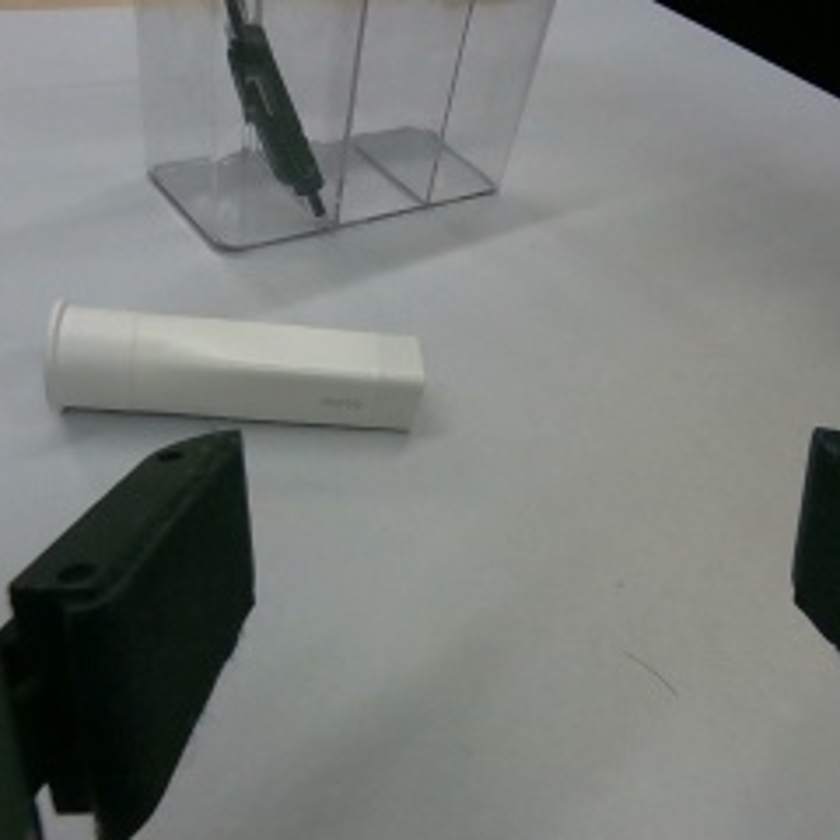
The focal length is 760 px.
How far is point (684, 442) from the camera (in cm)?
22.8
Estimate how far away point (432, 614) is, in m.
0.166
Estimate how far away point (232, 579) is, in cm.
9.1
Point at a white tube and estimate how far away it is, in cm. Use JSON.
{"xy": [232, 365], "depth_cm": 17.9}
